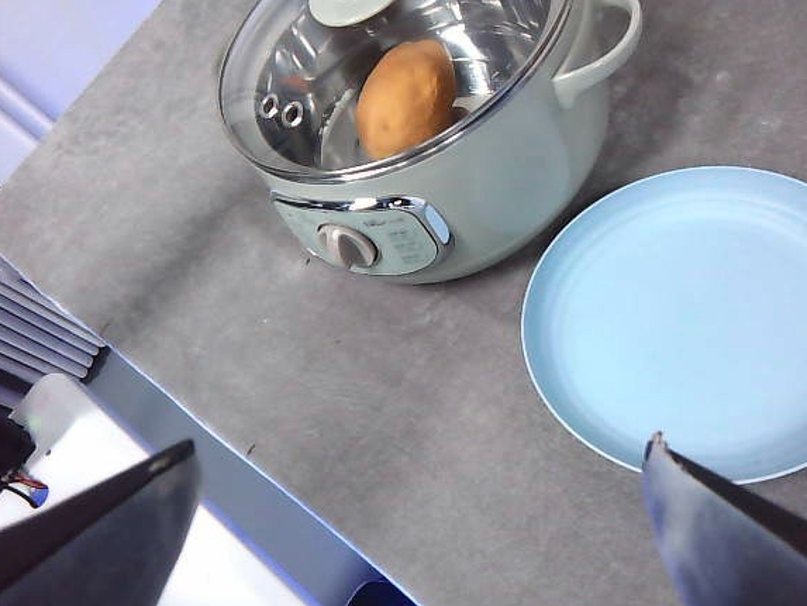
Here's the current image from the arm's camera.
1. Which direction and how far sideways to align the fingertips with the plate at [703, 314]?
A. right by 16.7 centimeters
B. left by 16.7 centimeters
A
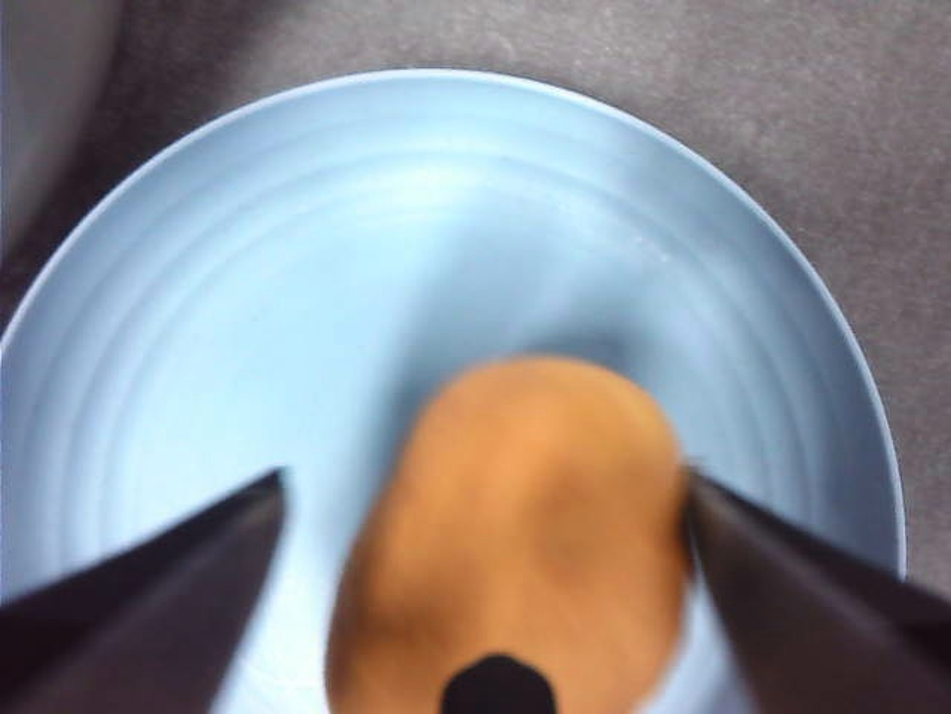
2. Which direction and how far sideways to align the fingertips with the potato at [519, 521] in centimeters?
right by 0.5 centimeters
